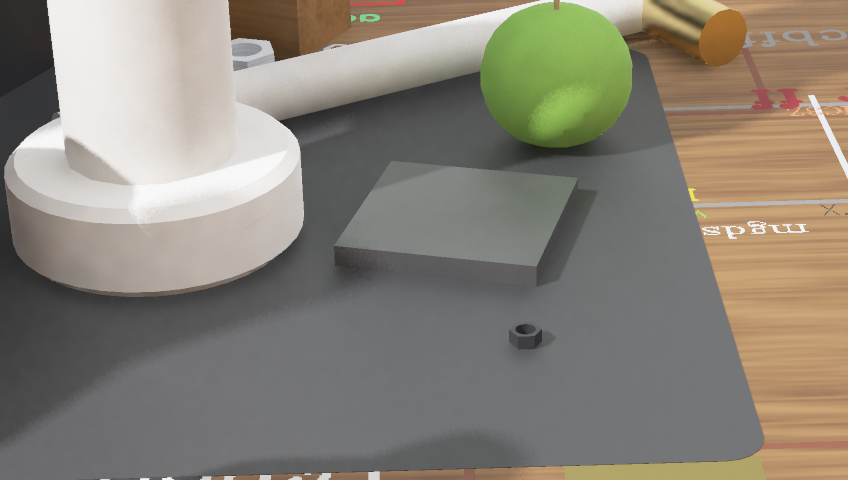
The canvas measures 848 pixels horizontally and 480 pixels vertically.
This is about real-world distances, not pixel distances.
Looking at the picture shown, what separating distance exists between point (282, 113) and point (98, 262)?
0.512 ft

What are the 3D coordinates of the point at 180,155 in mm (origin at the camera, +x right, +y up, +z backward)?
(-87, 30, -705)

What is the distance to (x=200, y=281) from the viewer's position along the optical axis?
0.702 m

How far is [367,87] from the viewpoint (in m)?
0.845

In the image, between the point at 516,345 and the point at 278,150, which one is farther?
the point at 278,150

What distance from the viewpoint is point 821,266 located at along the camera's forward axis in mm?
713

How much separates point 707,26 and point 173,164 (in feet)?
0.915

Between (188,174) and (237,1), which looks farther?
(237,1)

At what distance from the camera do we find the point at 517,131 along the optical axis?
794 mm

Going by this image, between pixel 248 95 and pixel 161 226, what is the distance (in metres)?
0.142

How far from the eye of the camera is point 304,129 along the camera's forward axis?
833 millimetres

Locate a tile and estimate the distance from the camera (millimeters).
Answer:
(459,223), 732 millimeters

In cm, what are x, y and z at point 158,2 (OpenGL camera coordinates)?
(-9.1, 8.1, -67.7)

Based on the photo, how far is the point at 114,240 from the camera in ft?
2.266

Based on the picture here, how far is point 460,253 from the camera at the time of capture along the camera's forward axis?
2.331ft

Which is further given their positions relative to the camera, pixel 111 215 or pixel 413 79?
pixel 413 79

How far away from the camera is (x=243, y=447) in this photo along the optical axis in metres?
0.615

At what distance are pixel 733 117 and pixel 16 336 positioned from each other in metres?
0.322
